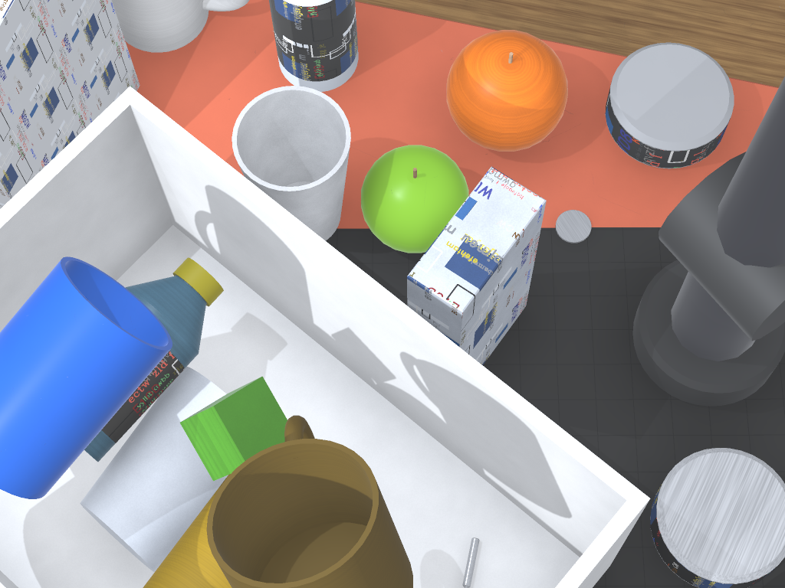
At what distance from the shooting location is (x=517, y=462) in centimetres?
86.4

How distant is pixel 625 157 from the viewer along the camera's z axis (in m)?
1.040

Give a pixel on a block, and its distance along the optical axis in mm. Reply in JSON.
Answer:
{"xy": [236, 427], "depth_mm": 828}

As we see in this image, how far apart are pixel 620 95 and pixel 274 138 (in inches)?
9.46

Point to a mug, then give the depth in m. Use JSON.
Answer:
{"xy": [69, 371], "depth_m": 0.776}

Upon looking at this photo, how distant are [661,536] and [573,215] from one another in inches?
9.26

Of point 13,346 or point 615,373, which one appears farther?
point 615,373

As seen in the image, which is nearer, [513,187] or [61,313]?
[61,313]

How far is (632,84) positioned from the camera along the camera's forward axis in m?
1.022

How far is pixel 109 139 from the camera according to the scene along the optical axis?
87.2 centimetres

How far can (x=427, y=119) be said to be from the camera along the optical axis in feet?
3.454

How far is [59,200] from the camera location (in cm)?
87.1

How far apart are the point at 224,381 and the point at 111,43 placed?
0.238 m

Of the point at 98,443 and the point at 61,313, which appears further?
the point at 98,443

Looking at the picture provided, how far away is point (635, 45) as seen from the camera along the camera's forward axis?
1.388m

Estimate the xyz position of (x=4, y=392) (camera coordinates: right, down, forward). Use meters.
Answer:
(-0.203, 0.052, 0.780)

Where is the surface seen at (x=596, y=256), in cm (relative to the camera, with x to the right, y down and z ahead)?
(13.8, -2.5, 101.1)

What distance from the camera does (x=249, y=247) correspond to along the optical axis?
3.026ft

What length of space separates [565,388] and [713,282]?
17.2cm
